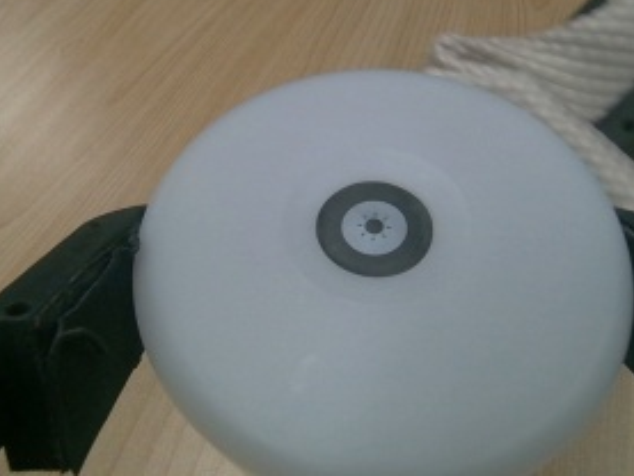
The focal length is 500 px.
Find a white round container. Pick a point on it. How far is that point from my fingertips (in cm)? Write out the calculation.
Where the fingertips would meet: pixel (358, 234), depth ≈ 11.4 cm
White round container: pixel (381, 271), depth ≈ 7.1 cm
Ahead = object depth − fingertip depth = 7.1 − 11.4 = -4.3 cm
Right of the fingertips ≈ 0.0 cm
Down from the fingertips ≈ 0.2 cm
Total distance = √(ahead² + right² + down²) = √((-4.3)² + 0.0² + 0.2²) = 4.3 cm
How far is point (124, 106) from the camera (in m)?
0.284
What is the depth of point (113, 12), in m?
0.343
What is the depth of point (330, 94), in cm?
9.2
